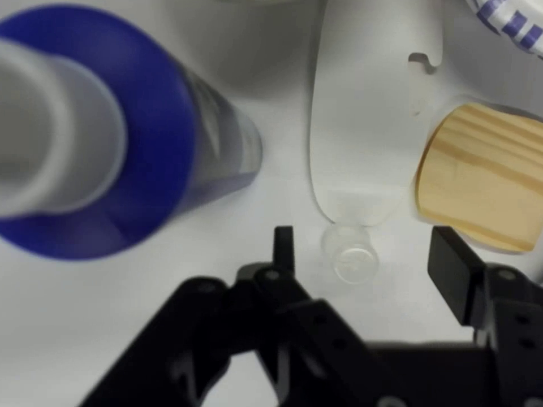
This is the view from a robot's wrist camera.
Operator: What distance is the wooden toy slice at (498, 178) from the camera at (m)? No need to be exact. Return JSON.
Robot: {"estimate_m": 0.21}
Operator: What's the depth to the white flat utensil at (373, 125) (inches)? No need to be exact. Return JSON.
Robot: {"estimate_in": 8}
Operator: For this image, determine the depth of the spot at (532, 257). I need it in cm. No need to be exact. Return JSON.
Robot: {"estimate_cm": 21}
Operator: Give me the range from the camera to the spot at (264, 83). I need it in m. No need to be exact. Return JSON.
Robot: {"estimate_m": 0.21}
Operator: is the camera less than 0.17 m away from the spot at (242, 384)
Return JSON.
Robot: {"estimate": false}
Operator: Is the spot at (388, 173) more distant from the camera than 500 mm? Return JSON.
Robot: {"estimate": false}
